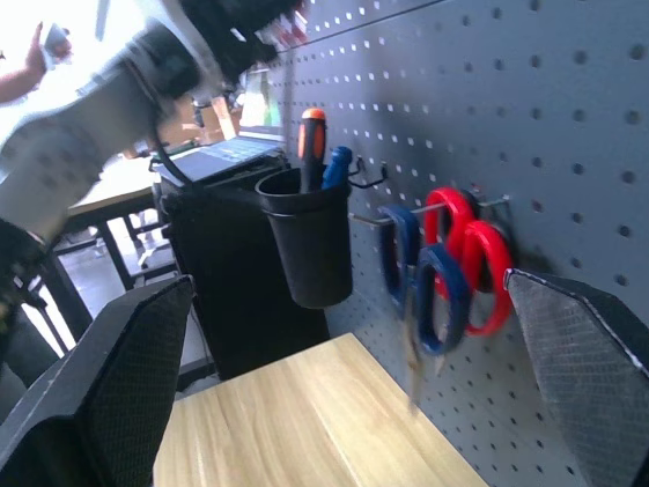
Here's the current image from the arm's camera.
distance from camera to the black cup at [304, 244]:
37.3 centimeters
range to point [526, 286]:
10.1 centimeters
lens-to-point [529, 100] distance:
21.9 centimeters
